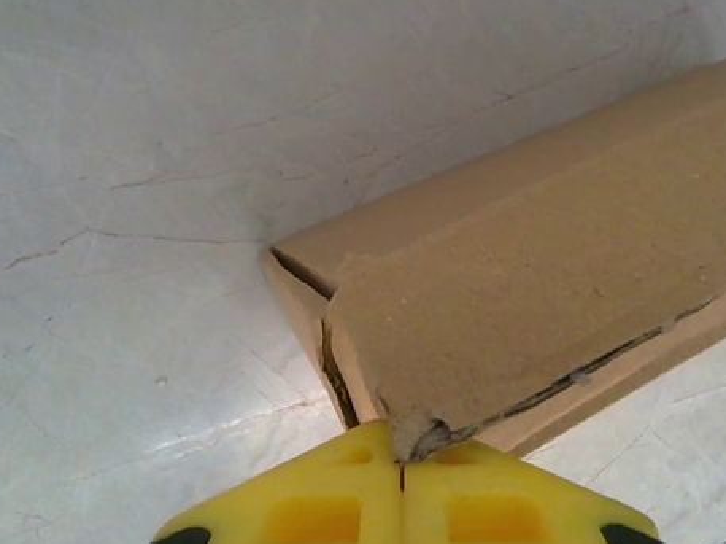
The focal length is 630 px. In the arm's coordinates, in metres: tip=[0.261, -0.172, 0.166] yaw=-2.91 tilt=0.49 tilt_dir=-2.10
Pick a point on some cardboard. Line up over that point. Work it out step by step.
Cardboard: at (507, 293)
Where the gripper would land: (262, 278)
Offset right in the picture ≈ 0.013 m
Offset up in the picture ≈ 0.026 m (measured parallel to the ground, though from here the point appears below the landing spot)
Picture right, in the arm's axes = (cos(yaw), sin(yaw)) = (cos(-2.91), sin(-2.91)) = (-0.973, -0.230)
Picture up, in the arm's axes = (-sin(yaw), cos(yaw)) = (0.230, -0.973)
Move = offset right · picture right + offset up · picture up = 0.013 · (-0.973, -0.230) + 0.026 · (0.230, -0.973) = (-0.007, -0.028) m
Target = tip + move = (0.261, -0.172) + (-0.007, -0.028) = (0.254, -0.200) m
Length of the move = √((-0.007)² + (-0.028)²) = 0.029 m
Lined up to begin with (within 0.02 m)? 0.029 ≥ 0.02, so no
